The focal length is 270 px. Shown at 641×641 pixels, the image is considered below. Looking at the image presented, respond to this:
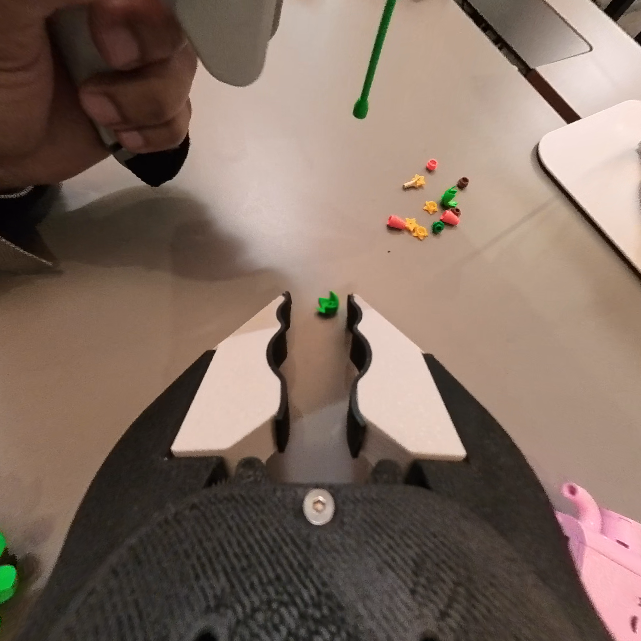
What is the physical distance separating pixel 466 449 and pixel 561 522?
10.7 cm

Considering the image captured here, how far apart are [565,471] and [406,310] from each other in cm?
12.3

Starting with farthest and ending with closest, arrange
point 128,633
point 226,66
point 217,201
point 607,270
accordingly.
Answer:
point 607,270 > point 217,201 > point 226,66 > point 128,633

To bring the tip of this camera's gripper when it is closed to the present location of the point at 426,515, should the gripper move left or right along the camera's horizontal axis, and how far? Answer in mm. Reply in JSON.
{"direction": "right", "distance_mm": 19}

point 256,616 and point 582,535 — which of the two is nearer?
point 256,616

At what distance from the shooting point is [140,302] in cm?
14.8

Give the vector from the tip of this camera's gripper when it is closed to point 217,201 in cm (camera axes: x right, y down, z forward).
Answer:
(-6.7, -6.3, 2.1)

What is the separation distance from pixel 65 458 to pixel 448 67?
1.286 ft

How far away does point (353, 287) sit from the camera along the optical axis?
0.549 feet

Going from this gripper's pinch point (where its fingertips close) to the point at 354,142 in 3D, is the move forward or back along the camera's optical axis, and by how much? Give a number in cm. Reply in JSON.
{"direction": "forward", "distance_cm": 5.0}

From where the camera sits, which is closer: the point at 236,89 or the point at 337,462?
the point at 337,462

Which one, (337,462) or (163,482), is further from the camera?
(337,462)

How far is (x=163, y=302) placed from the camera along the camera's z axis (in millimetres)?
150

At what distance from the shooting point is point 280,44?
8.82 inches

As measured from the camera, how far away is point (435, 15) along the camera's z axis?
264 millimetres

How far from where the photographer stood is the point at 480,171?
210 mm

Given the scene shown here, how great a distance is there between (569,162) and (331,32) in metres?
0.231

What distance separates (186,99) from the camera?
0.119 m

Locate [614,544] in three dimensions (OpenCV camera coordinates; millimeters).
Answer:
(121, 92, 111)

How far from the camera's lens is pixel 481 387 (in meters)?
0.158

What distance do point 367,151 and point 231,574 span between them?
0.236 m

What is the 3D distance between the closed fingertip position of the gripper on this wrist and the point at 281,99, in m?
0.167

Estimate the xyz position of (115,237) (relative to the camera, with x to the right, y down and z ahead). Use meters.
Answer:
(-0.120, -0.048, 0.158)

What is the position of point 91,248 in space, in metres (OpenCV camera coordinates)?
(-0.131, -0.041, 0.154)

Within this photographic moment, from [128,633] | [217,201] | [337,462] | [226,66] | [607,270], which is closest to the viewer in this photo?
[128,633]

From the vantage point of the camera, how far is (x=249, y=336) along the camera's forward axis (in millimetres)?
100

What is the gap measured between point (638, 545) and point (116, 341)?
0.867 feet
